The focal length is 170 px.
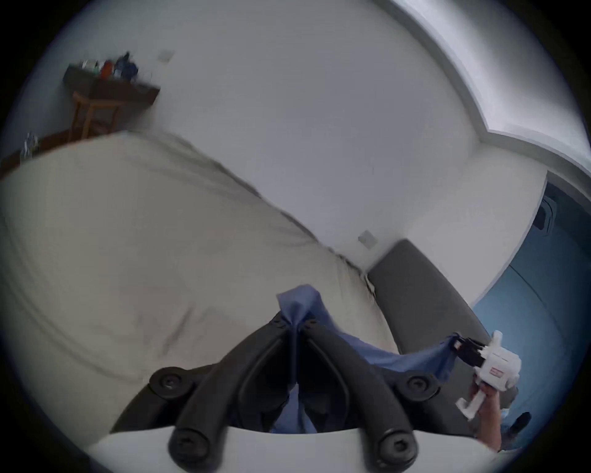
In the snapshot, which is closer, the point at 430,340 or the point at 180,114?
the point at 430,340

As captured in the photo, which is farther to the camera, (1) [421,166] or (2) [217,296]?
(1) [421,166]

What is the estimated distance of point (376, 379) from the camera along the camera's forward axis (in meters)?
0.045

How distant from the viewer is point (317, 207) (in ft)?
3.965

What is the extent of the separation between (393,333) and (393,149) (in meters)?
1.245

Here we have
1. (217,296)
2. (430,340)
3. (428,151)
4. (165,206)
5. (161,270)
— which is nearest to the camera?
(161,270)

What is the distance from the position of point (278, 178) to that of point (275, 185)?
0.182ft

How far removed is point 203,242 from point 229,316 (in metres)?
0.250

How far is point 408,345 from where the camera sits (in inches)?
30.66

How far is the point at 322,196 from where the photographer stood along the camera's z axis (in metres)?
1.169

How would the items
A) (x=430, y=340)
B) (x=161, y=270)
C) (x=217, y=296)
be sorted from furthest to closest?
(x=430, y=340) > (x=217, y=296) > (x=161, y=270)

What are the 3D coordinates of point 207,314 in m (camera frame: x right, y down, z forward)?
(-0.206, 0.179, 0.348)

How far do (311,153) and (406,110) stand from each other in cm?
79.1

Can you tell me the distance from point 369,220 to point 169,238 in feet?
4.149

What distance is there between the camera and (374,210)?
123.0 cm

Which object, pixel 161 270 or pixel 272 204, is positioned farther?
pixel 272 204

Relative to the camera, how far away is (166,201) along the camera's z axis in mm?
492

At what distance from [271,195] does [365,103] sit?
89.4 centimetres

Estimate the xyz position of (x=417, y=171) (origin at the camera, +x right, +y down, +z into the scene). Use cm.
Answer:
(93.6, -50.7, 107.6)

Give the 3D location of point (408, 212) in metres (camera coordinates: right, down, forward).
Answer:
(0.925, -0.200, 1.244)

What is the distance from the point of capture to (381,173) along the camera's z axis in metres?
1.091

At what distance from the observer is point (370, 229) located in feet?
4.291

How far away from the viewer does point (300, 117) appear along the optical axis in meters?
0.911
